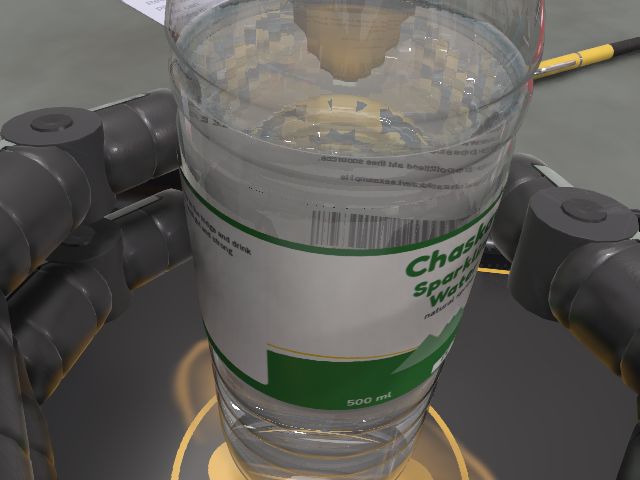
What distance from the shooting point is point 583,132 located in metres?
0.347

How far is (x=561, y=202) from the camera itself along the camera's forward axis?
0.347ft

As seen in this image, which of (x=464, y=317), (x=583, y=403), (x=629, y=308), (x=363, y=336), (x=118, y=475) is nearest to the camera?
(x=629, y=308)

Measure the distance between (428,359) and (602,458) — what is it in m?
0.111

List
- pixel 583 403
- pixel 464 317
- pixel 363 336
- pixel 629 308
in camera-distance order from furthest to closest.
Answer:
pixel 464 317 > pixel 583 403 > pixel 363 336 > pixel 629 308

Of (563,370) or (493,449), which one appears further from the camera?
(563,370)

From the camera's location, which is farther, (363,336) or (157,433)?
(157,433)

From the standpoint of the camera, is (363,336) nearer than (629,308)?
No

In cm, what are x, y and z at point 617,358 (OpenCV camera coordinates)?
(4.5, 1.8, 9.0)

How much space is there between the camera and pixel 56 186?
3.56 inches

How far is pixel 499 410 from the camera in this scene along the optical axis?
8.24 inches

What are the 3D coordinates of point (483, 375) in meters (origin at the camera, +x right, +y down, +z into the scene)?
(0.061, 0.050, 0.219)

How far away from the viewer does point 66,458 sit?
19.0 cm

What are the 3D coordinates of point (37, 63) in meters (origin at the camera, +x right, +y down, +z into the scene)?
(-0.181, -0.113, 0.378)

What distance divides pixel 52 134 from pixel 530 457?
17.6cm

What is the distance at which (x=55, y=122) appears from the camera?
0.328ft

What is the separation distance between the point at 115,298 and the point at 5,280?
35 mm

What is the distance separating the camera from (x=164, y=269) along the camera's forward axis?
0.407ft

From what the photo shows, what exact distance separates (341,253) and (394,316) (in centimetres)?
2.1

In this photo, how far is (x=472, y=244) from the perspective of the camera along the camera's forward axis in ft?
0.349

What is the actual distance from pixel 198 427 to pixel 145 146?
123mm

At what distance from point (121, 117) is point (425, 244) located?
5.8 cm

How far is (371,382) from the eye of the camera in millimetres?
122
